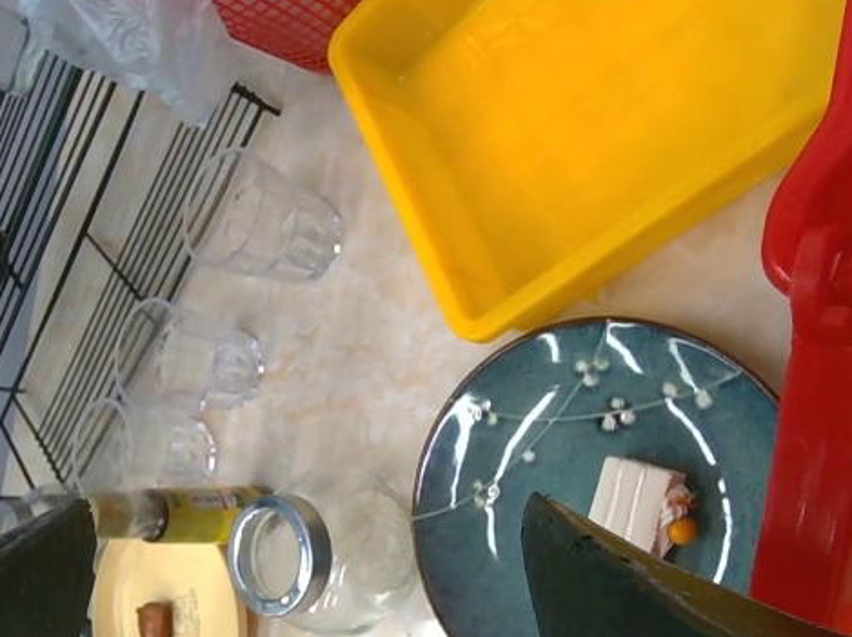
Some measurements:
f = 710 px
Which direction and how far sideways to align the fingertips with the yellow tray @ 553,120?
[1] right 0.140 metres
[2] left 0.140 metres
1

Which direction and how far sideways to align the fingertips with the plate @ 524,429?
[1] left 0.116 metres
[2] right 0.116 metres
2

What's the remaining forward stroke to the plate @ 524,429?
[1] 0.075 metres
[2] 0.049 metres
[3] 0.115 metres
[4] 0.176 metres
4

